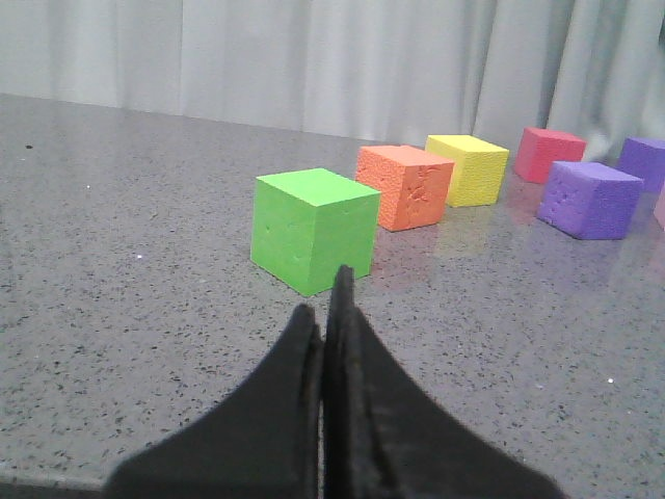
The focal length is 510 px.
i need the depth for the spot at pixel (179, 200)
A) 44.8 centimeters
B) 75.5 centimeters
A
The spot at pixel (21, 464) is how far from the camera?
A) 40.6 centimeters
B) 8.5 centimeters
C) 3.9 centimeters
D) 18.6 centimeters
D
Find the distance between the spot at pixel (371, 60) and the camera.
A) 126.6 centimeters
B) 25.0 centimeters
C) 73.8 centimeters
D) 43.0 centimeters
C
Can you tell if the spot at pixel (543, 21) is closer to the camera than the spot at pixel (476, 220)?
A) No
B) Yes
A
